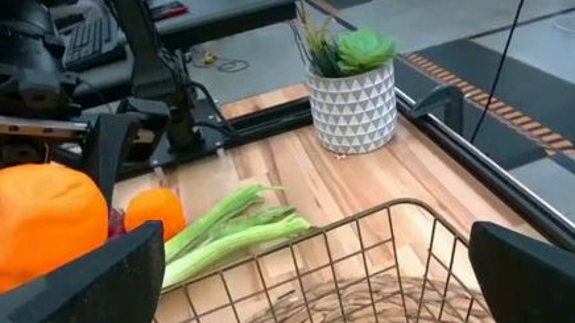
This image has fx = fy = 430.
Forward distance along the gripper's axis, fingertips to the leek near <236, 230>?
35.8 centimeters
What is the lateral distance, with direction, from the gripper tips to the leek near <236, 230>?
left: 6.8 centimeters
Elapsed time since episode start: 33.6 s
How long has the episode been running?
33.6 s
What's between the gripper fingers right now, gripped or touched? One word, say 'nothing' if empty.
Nothing
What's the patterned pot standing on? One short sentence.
The patterned pot is standing on the wooden tabletop.
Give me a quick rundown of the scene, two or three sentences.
A wooden work surface holds green stalks, orange round items and a succulent in a white and grey triangle-patterned pot. A wire basket with a woven bottom sits in the foreground between dark gripper fingers. Black robot hardware is on the left, with a keyboard and grey floor further back.
